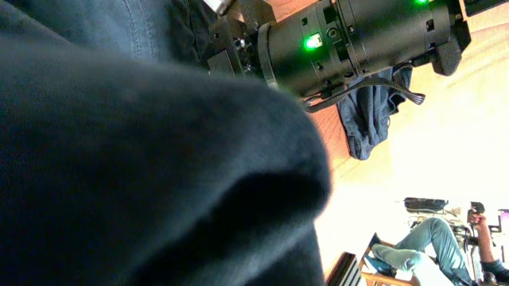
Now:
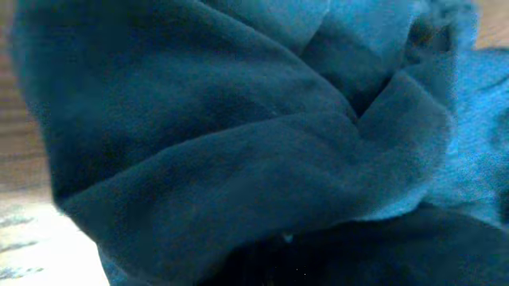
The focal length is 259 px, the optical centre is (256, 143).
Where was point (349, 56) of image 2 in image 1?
out of view
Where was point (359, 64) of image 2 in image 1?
out of view
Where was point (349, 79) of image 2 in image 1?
out of view
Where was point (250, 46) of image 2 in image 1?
out of view
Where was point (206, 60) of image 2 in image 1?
out of view
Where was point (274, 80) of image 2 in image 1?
out of view
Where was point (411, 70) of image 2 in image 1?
out of view
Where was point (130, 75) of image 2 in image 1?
out of view
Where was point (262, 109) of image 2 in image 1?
out of view
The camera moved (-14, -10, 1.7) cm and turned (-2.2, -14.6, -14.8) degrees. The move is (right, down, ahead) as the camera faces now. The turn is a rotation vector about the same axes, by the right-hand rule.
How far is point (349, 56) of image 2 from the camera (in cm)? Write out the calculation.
Same point in image 1: out of view, so can't triangulate
Estimated depth ≈ 17.0 cm
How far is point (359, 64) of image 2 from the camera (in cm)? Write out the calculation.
Same point in image 1: out of view, so can't triangulate
Estimated depth ≈ 17.1 cm
